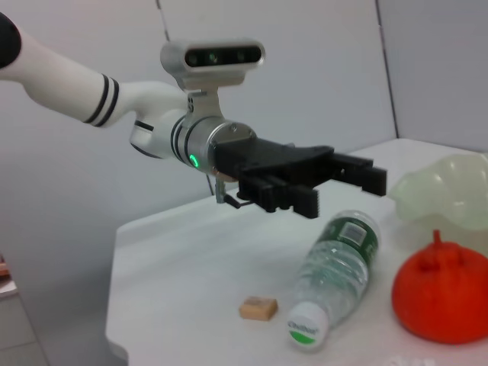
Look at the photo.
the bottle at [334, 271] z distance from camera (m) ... 0.404
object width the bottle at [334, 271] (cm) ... 5.6
